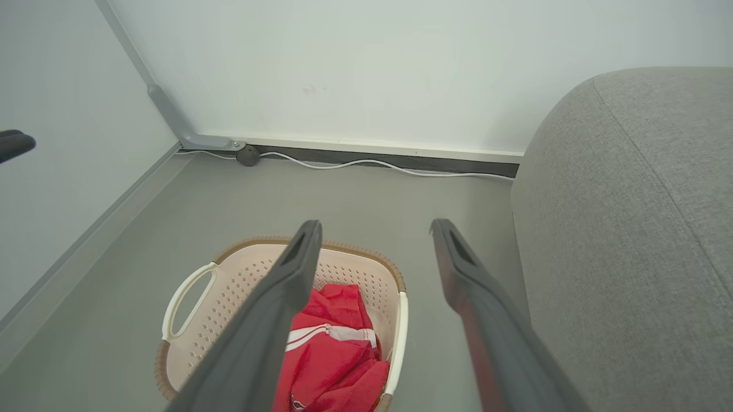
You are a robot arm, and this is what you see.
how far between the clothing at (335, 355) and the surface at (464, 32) 19.4 inches or so.
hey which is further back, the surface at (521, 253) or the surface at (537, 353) It would be the surface at (521, 253).
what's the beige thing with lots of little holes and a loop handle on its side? a plastic laundry basket
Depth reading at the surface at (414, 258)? It's about 19.5 inches away.
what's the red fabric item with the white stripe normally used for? it's normally worn on the body as clothing.
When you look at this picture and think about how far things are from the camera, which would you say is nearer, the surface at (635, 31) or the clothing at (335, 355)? the clothing at (335, 355)
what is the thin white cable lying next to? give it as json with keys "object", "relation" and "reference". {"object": "white cable", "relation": "next to", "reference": "white wall"}
